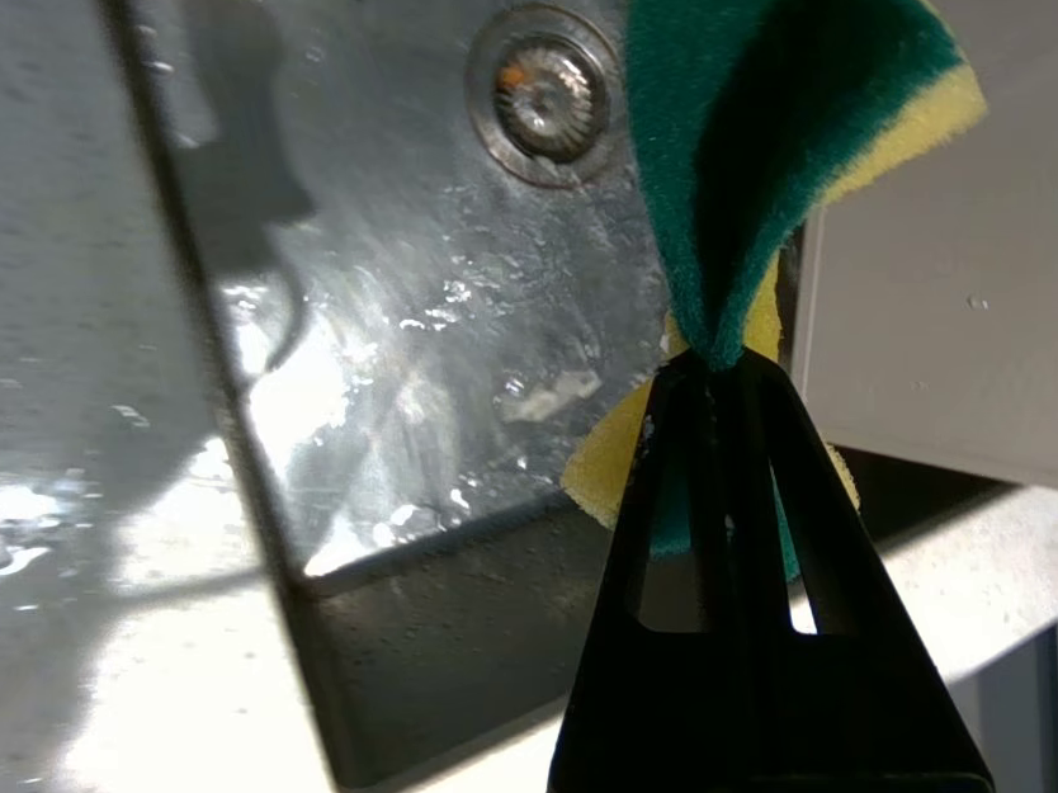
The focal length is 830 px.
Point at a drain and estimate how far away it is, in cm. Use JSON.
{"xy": [541, 67], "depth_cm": 56.1}
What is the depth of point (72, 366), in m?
0.253
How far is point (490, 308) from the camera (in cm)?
55.3
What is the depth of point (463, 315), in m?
0.544
